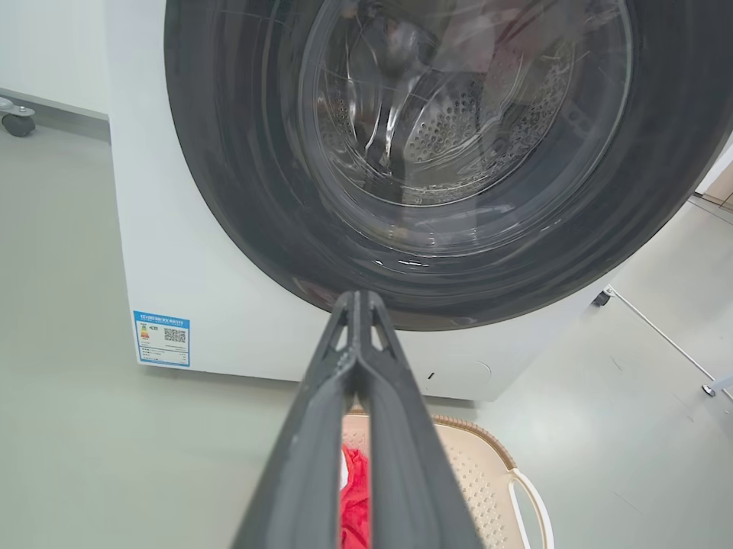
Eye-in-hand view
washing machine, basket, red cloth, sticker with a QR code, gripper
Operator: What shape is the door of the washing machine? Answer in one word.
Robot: Round
Operator: What depth does the camera see pixel (x=453, y=49) at?
Robot: 35.1 cm
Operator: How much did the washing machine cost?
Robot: The photo doesn't show what it cost, so I can't tell.
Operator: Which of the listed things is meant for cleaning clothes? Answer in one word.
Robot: Washing machine
Operator: If I'm looking through this camera, how far away is pixel (x=380, y=150)?
Robot: 41.0 cm
Operator: Depth estimate for the basket near (x=475, y=473), please.
Robot: 49.0 cm
